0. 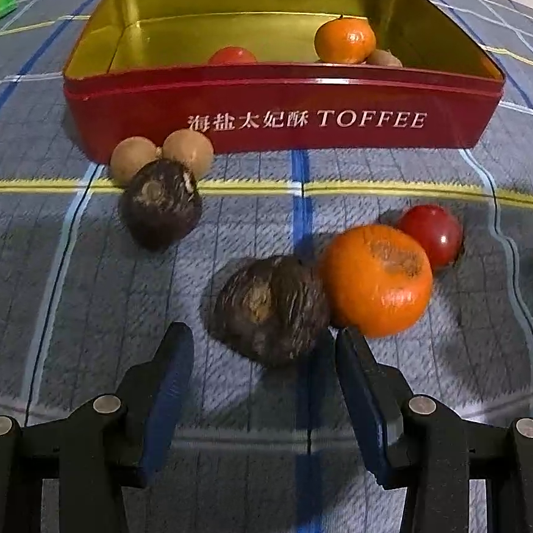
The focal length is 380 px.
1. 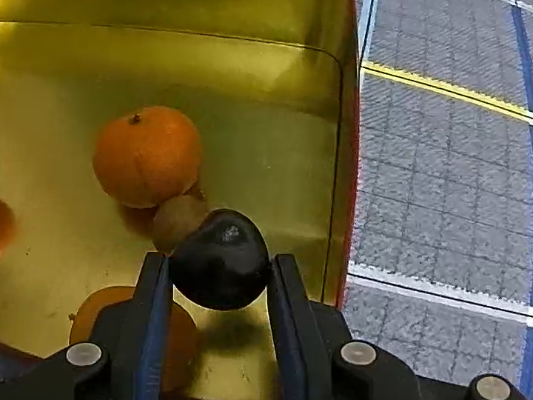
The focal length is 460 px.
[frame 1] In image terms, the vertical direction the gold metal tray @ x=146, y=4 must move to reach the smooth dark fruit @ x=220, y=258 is down.
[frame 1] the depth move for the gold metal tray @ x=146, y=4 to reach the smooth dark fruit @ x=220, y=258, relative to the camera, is closer
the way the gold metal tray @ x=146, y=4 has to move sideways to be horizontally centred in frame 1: right.
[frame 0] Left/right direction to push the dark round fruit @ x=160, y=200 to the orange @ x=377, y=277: right.
